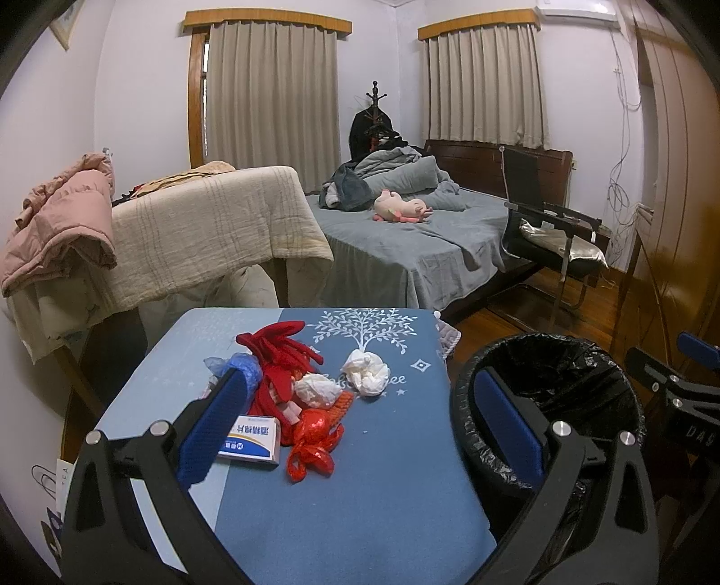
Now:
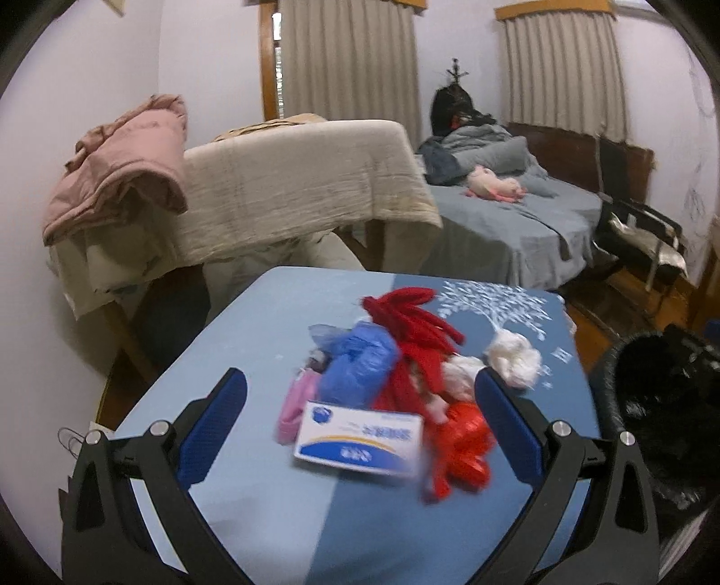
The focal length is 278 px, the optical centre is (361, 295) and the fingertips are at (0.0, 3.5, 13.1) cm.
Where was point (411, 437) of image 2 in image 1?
[269, 433]
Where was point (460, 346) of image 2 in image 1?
[320, 365]
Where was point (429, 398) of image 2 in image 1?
[286, 405]
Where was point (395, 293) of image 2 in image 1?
[267, 328]
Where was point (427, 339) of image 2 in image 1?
[286, 362]
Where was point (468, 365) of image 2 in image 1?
[312, 380]
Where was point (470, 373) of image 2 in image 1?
[312, 387]
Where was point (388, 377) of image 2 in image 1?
[254, 392]
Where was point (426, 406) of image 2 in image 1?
[283, 411]
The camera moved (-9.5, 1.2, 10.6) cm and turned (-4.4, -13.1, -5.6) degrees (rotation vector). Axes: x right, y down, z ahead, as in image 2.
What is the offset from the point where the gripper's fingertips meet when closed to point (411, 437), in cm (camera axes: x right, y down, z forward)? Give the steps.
Same point in image 1: (269, 433)
Lens distortion: too large to triangulate
Estimated depth ≈ 20.4 cm
Right of the camera ≈ 4.1 cm
Down from the camera ≈ 11.6 cm
Offset = (right, down, depth) − fingertips = (4.1, 11.6, 20.4) − (0.0, 3.5, 13.1) = (4.1, 8.1, 7.3) cm
Between the fingers? no
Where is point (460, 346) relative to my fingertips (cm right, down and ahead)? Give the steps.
Same point in image 1: (320, 365)
Lens distortion: too large to triangulate
Estimated depth ≈ 34.7 cm
Right of the camera ≈ 13.0 cm
Down from the camera ≈ 6.7 cm
Offset = (right, down, depth) − fingertips = (13.0, 6.7, 34.7) − (0.0, 3.5, 13.1) = (13.0, 3.2, 21.6) cm
Between the fingers? no
